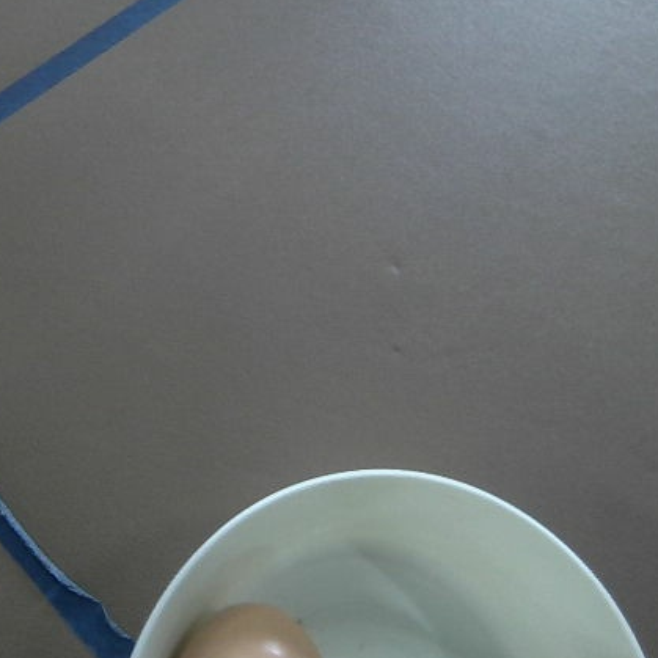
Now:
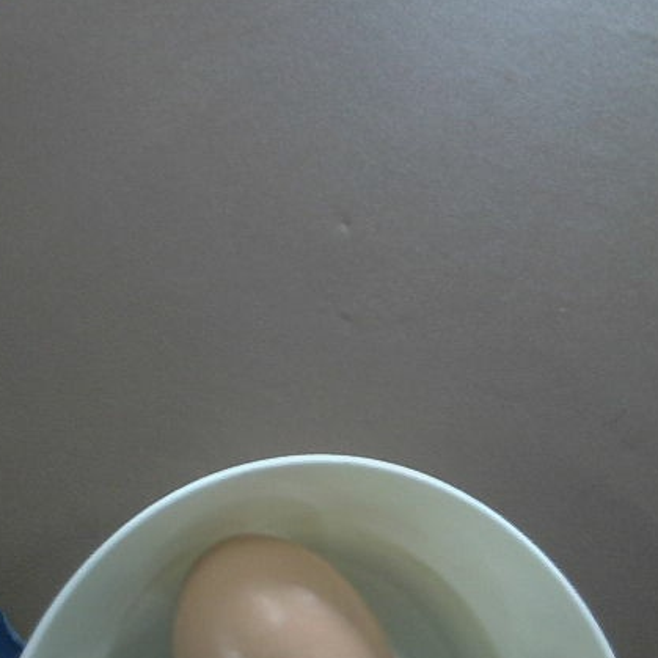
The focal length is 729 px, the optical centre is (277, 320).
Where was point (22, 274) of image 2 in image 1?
[114, 308]
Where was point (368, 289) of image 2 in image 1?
[416, 325]
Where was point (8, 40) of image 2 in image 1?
[99, 101]
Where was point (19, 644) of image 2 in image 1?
[119, 634]
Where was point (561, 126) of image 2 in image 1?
[588, 179]
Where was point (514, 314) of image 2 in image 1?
[547, 348]
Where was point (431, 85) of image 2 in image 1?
[471, 142]
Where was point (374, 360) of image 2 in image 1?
[422, 388]
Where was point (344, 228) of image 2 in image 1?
[395, 270]
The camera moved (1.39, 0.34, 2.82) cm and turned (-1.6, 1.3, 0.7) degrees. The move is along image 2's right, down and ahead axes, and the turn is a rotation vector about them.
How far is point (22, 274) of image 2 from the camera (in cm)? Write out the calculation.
Match in image 1: (114, 308)
Lens distortion: small
Without the rotation = (114, 308) rotated by (1.6, -1.3, -0.7) degrees = (96, 290)
Parallax in x = 96 - 22 = 74 px
Pixels from centre = 96 - 277 = -181 px
Depth = (focal length × move right - pixels from centre × move ahead) / parallax = (729 × 1.39 - (-181) × 2.82) / 74 = (1013.31 - (-510.42)) / 74 = 1523.73 / 74 = 20.6 cm
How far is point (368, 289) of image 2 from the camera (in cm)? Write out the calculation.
Match in image 1: (416, 325)
Lens distortion: small
Without the rotation = (416, 325) rotated by (1.6, -1.3, -0.7) degrees = (399, 303)
Parallax in x = 399 - 368 = 31 px
Pixels from centre = 399 - 277 = 122 px
Depth = (focal length × move right - pixels from centre × move ahead) / parallax = (729 × 1.39 - 122 × 2.82) / 31 = (1013.31 - 344.04) / 31 = 669.27 / 31 = 21.6 cm
